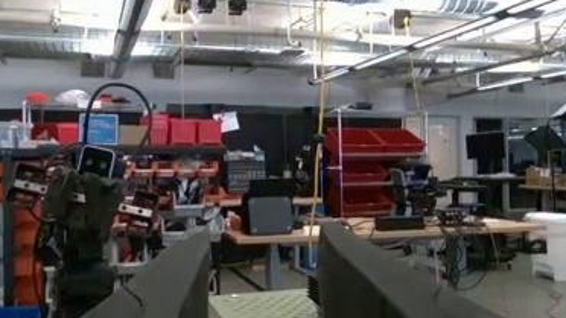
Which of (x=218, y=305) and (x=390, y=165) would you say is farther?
(x=390, y=165)

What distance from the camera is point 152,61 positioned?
15.326 ft

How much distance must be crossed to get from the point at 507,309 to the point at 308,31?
9.466 ft

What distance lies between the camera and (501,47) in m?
5.205

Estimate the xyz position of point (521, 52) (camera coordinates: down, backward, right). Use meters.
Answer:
(-1.060, -5.276, 2.330)

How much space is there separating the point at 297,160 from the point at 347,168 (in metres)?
0.503

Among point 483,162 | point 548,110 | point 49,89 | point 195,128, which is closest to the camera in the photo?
point 195,128

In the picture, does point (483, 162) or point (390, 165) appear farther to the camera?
point (483, 162)

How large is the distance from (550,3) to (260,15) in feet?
8.500

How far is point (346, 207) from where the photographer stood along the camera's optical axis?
449.5 cm

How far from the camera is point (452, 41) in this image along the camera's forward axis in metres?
5.207

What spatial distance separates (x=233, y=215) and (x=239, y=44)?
259.6cm

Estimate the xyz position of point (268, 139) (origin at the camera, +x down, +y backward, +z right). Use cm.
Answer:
(-18.3, -461.0, -15.3)

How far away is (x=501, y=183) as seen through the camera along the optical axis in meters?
4.871

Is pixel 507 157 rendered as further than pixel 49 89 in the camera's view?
Yes

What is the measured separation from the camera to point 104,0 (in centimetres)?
402.8

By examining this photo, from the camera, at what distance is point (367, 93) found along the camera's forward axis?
5.166 metres

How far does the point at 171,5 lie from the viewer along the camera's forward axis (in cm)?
442.0

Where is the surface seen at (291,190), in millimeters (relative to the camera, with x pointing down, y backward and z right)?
(157, -2448, 30)

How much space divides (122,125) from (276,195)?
0.809 m

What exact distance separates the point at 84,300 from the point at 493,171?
4.936 meters

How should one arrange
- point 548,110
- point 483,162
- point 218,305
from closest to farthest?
point 218,305, point 483,162, point 548,110

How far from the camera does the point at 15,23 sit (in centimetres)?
402.5
